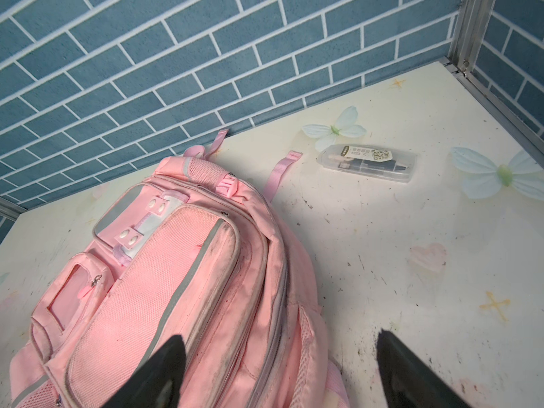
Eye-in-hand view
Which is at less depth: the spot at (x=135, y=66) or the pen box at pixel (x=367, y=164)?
The pen box at pixel (x=367, y=164)

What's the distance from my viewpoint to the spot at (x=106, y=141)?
56.7 centimetres

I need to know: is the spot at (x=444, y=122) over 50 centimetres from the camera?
Nope

